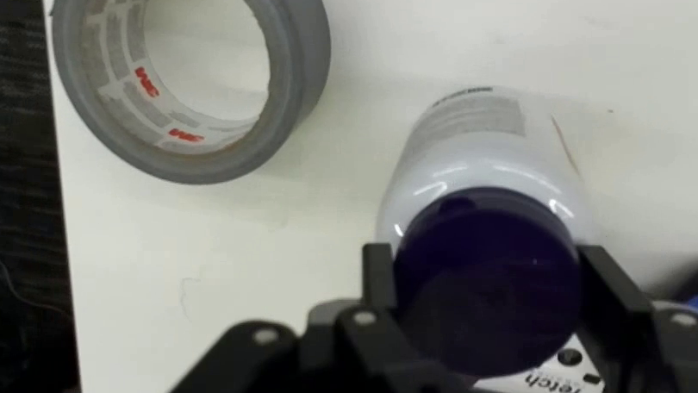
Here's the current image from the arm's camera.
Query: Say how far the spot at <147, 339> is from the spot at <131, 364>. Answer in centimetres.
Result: 2.4 centimetres.
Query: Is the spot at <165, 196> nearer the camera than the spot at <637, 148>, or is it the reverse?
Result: The spot at <637, 148>.
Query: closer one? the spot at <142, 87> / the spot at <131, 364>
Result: The spot at <142, 87>.
